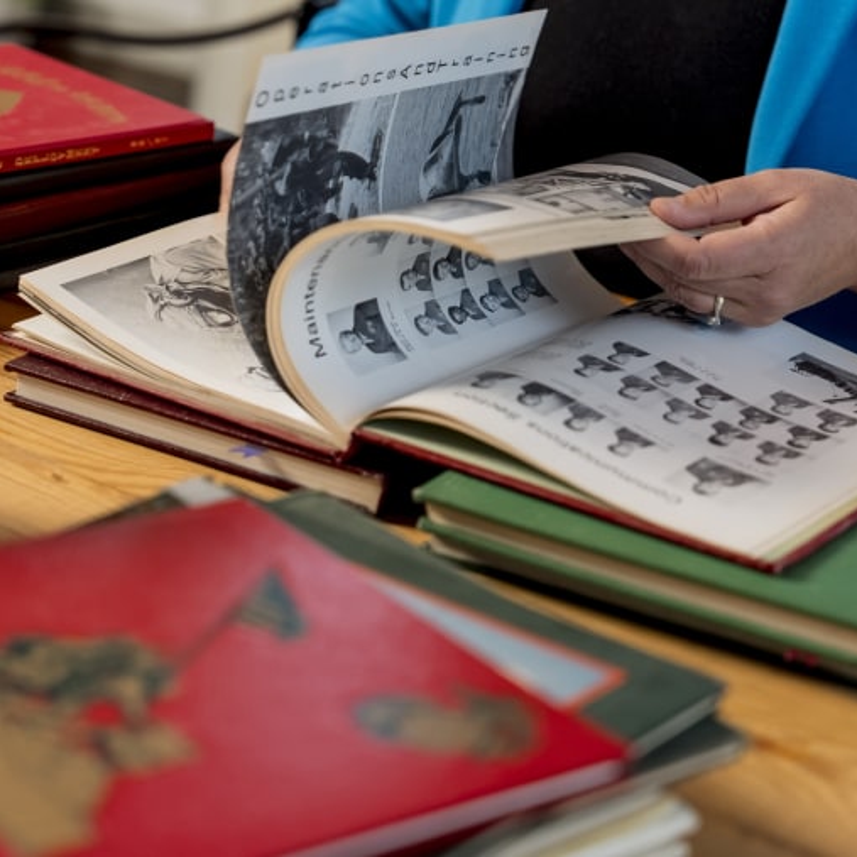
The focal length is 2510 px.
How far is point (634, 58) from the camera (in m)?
1.760
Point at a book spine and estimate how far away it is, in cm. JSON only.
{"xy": [31, 159], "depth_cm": 143.9}
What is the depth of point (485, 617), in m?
1.002
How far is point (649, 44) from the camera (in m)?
1.752
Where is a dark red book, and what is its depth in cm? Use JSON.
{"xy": [205, 435], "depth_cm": 124.3}
